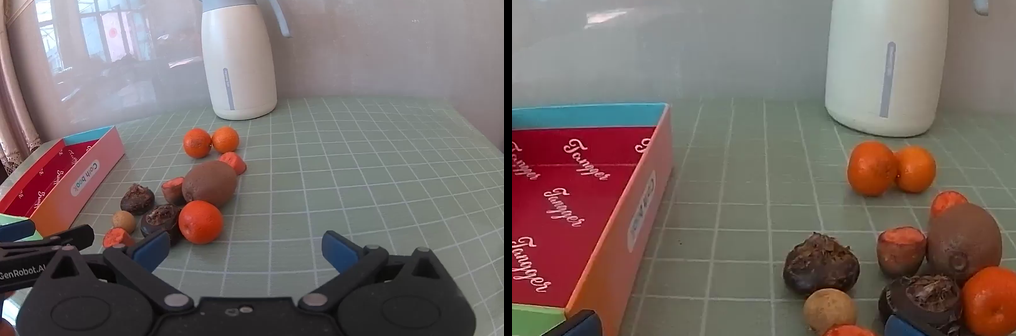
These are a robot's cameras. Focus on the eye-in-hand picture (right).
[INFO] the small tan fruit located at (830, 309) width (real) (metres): 0.025
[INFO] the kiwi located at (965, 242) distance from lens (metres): 0.221
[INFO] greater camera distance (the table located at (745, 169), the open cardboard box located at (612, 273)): table
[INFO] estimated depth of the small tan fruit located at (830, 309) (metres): 0.200
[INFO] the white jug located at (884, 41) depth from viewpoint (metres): 0.377
